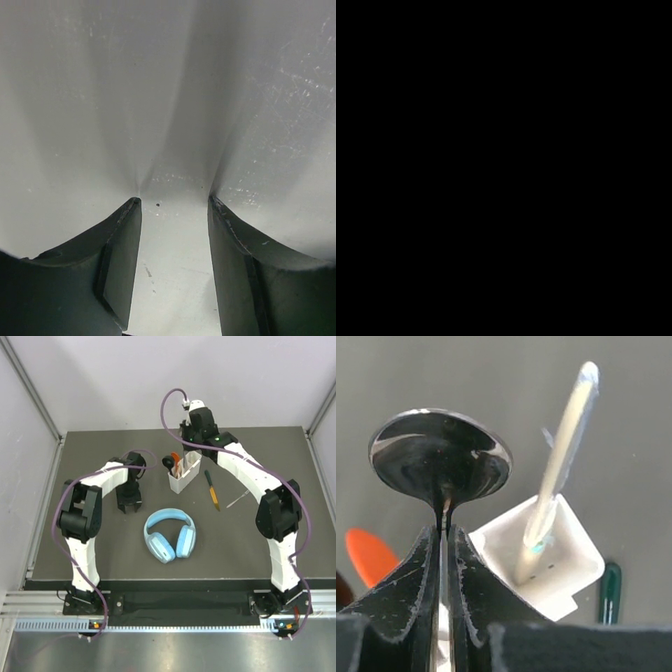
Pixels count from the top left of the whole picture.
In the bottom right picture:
Input: If you stretched a string from the white utensil @ (561, 468) straight to the dark spoon @ (441, 453), how long would it be? Roughly is fine.
Output: ~48mm
Input: For a two-finger grasp, how wide is the dark spoon @ (441, 453)? Roughly is fine.
Output: ~39mm
